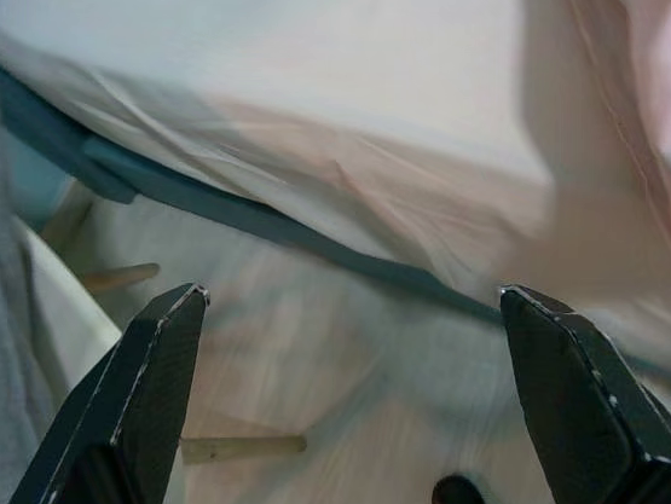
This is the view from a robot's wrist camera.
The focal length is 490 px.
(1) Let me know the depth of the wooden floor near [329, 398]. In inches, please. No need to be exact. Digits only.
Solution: 28
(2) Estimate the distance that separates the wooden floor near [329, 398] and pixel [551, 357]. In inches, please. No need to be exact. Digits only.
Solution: 25
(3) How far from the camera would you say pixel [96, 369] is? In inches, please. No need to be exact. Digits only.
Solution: 3
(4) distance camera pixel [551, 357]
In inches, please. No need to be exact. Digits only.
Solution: 3
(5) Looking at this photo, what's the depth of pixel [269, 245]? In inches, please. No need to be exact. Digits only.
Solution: 33
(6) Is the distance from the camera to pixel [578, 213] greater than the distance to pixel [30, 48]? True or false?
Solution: false
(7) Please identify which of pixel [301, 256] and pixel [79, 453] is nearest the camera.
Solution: pixel [79, 453]
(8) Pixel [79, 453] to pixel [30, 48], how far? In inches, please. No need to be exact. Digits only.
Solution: 21
